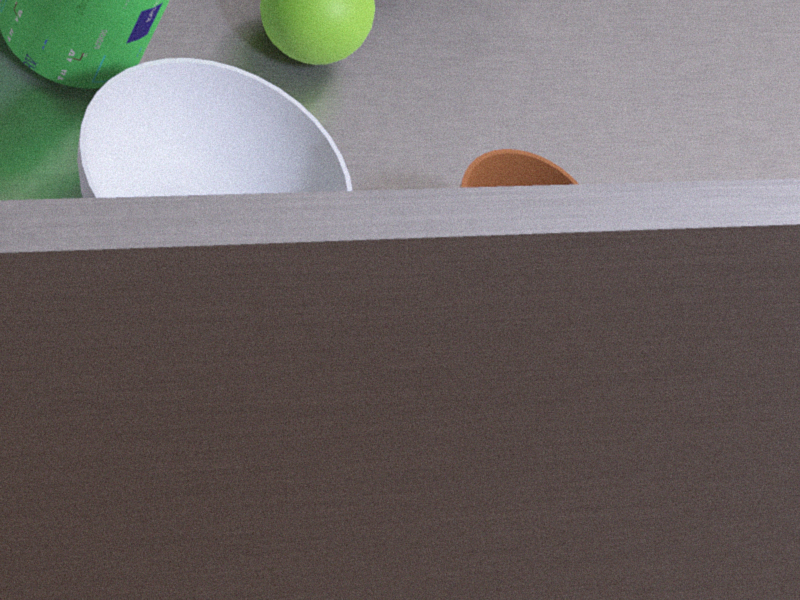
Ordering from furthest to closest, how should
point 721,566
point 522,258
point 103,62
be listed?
1. point 103,62
2. point 721,566
3. point 522,258

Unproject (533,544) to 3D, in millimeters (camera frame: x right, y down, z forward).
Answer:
(53, 98, 1265)

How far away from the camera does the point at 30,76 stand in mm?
1824

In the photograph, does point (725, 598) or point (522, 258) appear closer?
point (522, 258)

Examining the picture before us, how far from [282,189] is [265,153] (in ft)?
0.077

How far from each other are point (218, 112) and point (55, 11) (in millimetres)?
111

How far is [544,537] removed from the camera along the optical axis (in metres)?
1.263

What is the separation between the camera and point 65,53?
180.2 centimetres

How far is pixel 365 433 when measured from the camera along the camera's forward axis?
1143 mm

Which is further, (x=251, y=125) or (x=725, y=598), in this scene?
(x=251, y=125)

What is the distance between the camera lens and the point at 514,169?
1.829 meters

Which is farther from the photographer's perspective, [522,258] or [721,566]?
[721,566]

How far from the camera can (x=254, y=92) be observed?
1810mm

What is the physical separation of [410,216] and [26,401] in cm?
14.1

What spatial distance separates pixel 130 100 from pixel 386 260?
0.762m

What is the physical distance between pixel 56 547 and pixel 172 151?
0.696 metres

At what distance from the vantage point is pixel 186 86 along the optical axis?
5.921 feet

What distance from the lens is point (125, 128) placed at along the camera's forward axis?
1.793 metres

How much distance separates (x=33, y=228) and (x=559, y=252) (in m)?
0.194

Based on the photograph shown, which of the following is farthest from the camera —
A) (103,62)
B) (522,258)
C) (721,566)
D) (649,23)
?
(649,23)

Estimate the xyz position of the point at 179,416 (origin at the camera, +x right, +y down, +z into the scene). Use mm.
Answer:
(-76, 40, 1090)

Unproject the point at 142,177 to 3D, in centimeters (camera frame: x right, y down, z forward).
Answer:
(-14.7, -7.0, 180.3)

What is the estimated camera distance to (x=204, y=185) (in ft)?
5.964
